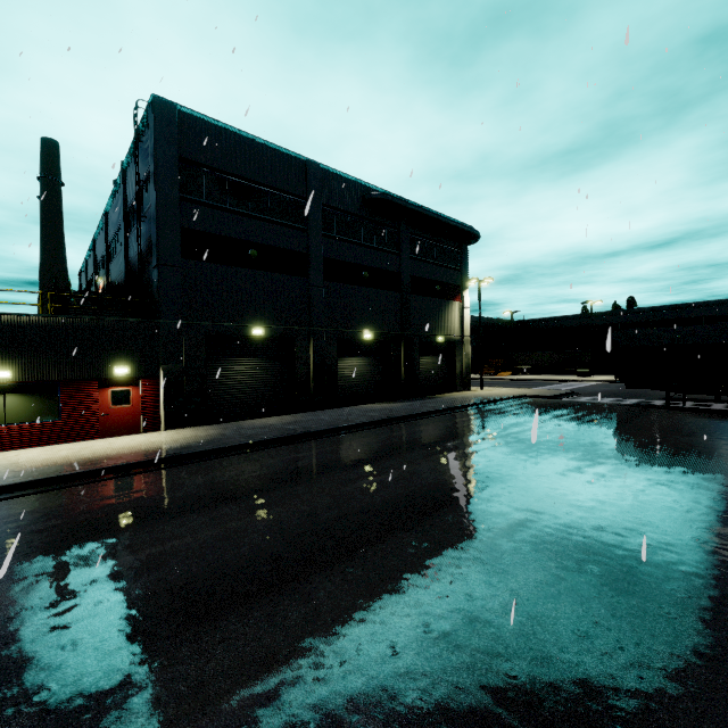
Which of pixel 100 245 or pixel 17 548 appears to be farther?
pixel 100 245

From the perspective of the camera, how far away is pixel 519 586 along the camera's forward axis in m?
5.00

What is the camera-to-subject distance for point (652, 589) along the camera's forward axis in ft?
15.9

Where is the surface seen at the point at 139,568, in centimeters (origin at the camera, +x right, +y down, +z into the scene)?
(-352, 319, 570)

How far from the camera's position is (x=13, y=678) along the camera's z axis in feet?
12.2

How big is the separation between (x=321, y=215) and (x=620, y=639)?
22359 millimetres

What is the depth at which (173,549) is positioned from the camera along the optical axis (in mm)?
6234

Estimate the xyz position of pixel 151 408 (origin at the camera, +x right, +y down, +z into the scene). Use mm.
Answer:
(-9398, 1990, 16125)

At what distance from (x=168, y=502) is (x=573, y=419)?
704 inches

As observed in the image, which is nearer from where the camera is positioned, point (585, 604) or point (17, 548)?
point (585, 604)

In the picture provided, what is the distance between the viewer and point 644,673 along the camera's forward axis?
358 cm

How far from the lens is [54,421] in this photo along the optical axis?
13.9 metres

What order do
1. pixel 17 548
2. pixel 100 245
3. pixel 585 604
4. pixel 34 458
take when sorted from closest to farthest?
pixel 585 604 < pixel 17 548 < pixel 34 458 < pixel 100 245

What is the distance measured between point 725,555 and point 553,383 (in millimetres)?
39814

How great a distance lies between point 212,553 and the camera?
240 inches

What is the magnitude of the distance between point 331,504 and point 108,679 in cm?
475

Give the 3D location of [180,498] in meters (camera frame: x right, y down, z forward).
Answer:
(-4.35, 3.19, 8.62)

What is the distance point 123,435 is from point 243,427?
4.89 m

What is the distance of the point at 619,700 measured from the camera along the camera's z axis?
3318 mm

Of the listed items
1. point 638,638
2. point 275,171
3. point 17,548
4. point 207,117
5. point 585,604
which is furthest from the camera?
point 275,171

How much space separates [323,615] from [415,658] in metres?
1.24

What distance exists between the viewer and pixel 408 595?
487 cm

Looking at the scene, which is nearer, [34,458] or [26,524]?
[26,524]
